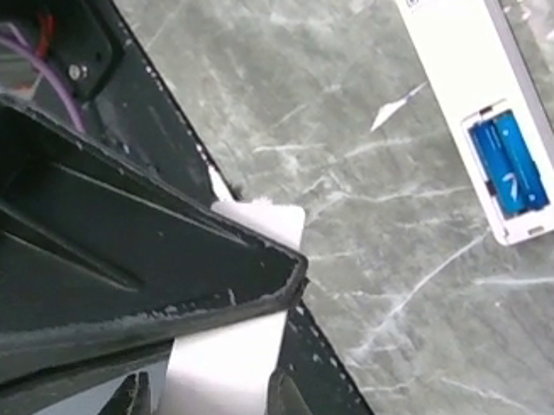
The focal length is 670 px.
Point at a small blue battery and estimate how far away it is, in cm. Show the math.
Position in the image: (505, 158)
Edge pixels: (489, 117), (527, 210)
Span in the image = √((527 − 489)² + (210 − 117)²) = 100 px
Physical span ≈ 4.4 cm
Depth = focal length × physical span / span in the image = 670 × 4.4 / 100 = 29.5 cm
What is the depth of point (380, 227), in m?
0.369
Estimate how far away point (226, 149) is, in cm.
42.4
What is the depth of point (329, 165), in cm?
37.7
